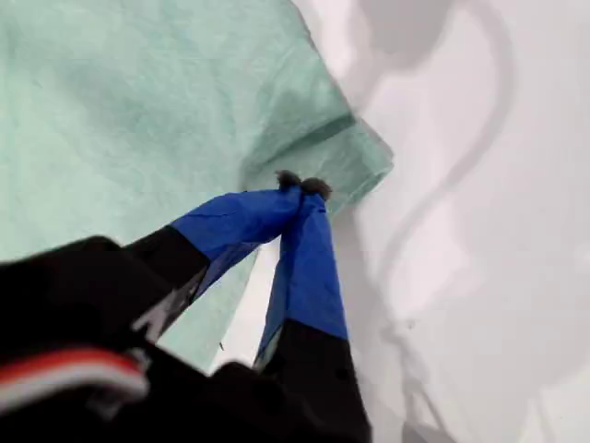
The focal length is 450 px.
camera to the surface at <564, 185> distance pls
Answer in millimetres. A rough figure will do. Write numbers in words. two hundred thirty-four millimetres
Relative to the camera, is the surface at <584, 80> farther off than the surface at <410, 361>? Return a boolean. false
Check whether the distance from the camera to the surface at <528, 339> is below 100 millimetres. Return a boolean. false
From the surface at <452, 271>, how far is the surface at <411, 414>? Answer in millimetres. A rough figure will do. Write numbers in words. one hundred nine millimetres
